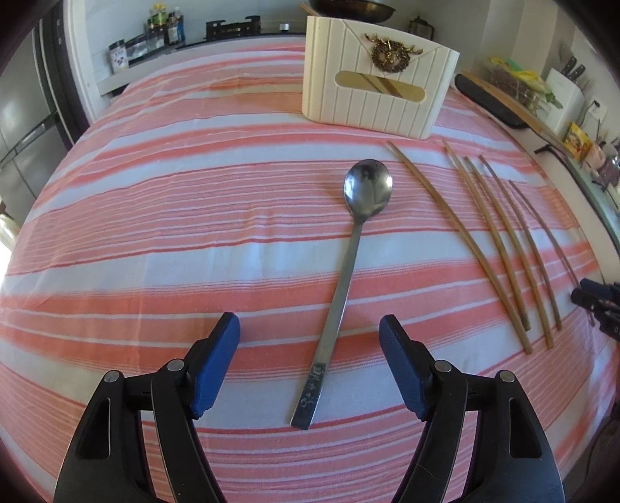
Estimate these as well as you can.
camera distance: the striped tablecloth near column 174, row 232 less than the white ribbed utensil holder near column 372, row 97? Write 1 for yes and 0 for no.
1

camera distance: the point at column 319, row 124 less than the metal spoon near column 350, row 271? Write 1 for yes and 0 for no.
0

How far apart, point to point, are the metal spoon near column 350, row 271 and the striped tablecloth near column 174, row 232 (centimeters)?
Roughly 11.9 cm

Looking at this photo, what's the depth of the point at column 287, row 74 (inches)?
Roughly 13.1 in

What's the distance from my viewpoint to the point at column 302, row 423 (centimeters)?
Roughly 9.3 cm

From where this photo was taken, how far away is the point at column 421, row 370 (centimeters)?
Roughly 7.0 cm

